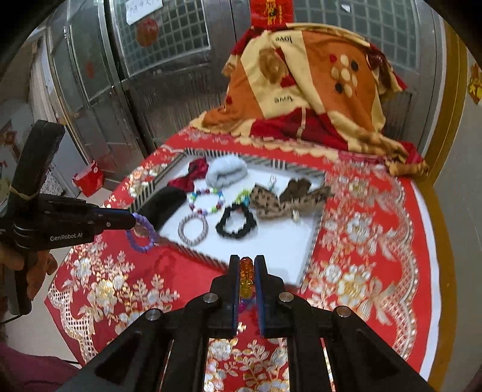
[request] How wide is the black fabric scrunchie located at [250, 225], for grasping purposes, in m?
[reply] Approximately 0.062 meters.
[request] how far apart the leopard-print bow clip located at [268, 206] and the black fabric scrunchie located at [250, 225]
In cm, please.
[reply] Around 4.3 centimeters.
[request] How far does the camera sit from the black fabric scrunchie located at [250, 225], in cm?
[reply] I'd say 28.3 centimeters.
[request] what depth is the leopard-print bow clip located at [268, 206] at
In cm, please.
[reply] 29.2 centimeters or so.
